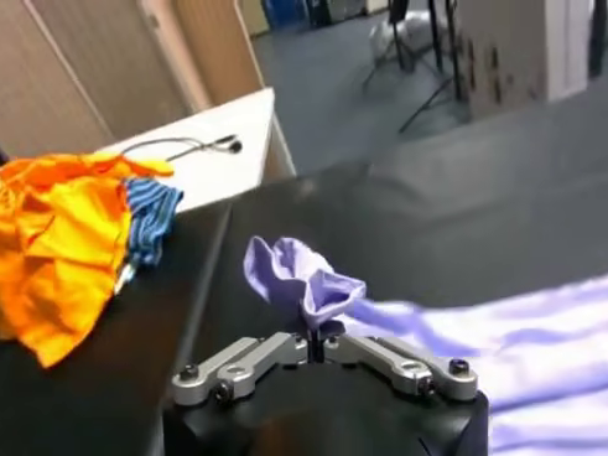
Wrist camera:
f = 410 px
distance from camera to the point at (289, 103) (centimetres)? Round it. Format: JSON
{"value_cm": 361}
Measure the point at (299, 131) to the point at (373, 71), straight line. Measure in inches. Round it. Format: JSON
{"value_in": 37}
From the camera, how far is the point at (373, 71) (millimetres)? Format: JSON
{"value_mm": 3379}
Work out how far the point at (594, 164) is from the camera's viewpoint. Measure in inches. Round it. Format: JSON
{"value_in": 17}
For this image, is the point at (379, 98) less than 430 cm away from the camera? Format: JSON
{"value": true}
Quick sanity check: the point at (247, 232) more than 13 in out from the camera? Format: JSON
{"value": true}
